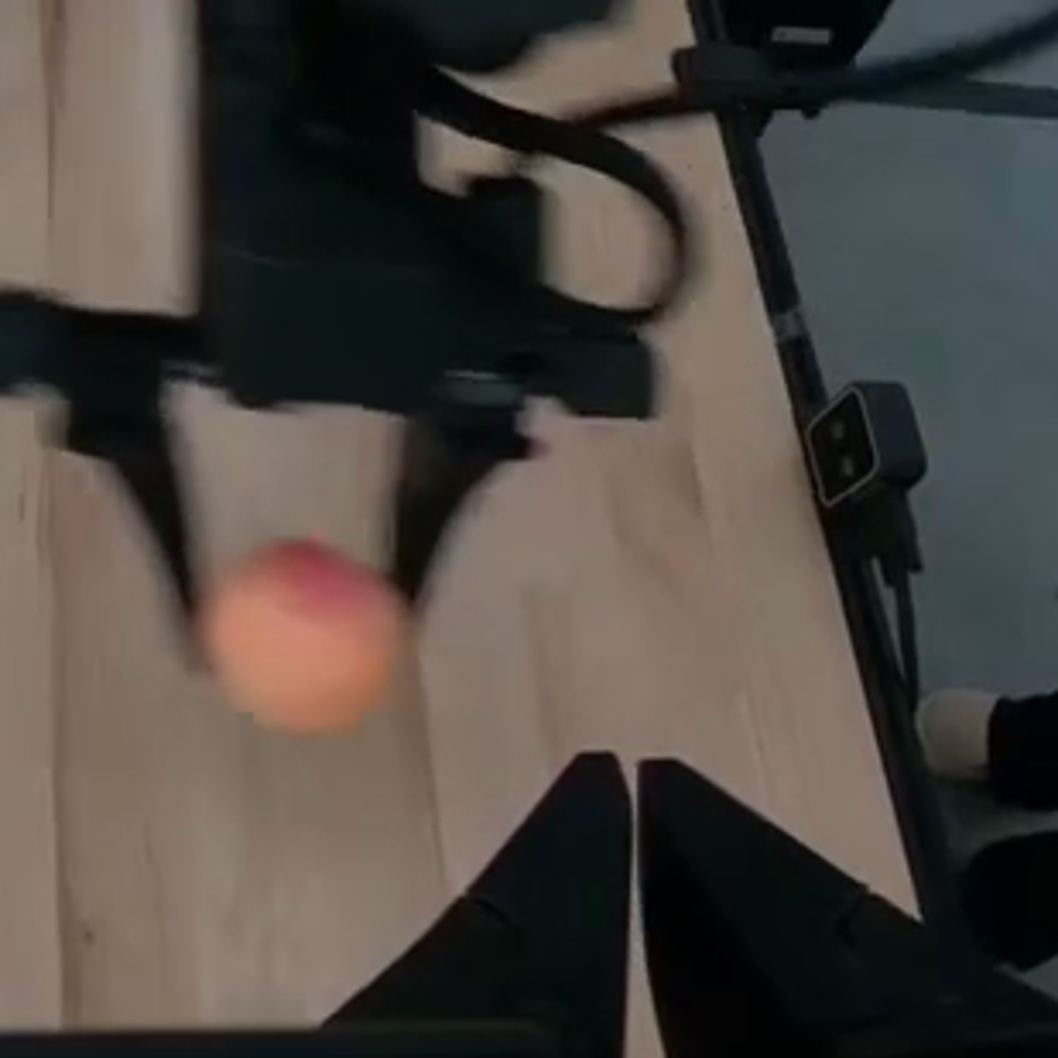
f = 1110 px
Input: Does the fruit stretch wider than 3 in?
a: No
b: Yes
Output: a
Input: Range to the fruit?
a: 10.9 in
b: 4.5 in
c: 2.9 in
d: 7.0 in
Output: a
